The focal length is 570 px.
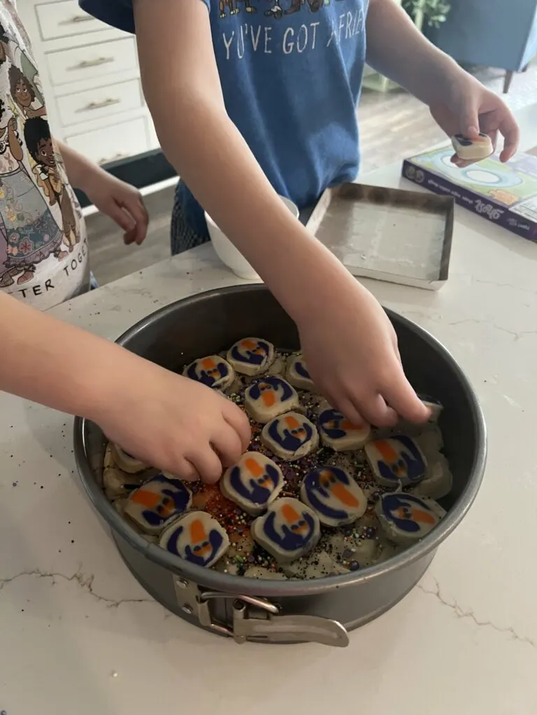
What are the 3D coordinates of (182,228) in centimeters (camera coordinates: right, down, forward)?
(-13, -20, 89)

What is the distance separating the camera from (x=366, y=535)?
48 centimetres

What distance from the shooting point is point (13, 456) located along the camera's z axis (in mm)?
528

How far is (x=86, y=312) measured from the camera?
673 millimetres

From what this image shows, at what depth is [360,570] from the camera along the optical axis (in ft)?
1.10

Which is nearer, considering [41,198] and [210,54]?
[210,54]

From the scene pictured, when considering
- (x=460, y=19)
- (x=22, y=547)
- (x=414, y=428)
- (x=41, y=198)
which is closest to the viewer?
(x=22, y=547)

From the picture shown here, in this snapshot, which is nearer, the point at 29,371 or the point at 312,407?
the point at 29,371

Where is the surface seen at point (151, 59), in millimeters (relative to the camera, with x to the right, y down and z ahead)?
(-104, -266, 504)

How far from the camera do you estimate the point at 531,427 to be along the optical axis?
557mm

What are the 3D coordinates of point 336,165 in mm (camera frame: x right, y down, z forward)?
(99, -280, 826)

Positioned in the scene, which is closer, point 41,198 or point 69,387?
point 69,387

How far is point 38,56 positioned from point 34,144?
1.25 meters

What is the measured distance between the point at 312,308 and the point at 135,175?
5.81 feet

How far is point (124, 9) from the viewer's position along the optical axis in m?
0.55

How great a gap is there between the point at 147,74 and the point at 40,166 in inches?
8.6

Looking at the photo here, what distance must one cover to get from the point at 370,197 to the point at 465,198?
14 cm

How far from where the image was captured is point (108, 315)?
67cm

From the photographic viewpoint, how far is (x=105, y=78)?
1818 mm

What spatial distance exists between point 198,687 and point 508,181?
0.80 meters

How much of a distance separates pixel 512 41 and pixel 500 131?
227 cm

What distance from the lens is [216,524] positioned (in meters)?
0.45

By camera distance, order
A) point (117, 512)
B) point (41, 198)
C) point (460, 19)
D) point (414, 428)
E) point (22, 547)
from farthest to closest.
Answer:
1. point (460, 19)
2. point (41, 198)
3. point (414, 428)
4. point (22, 547)
5. point (117, 512)
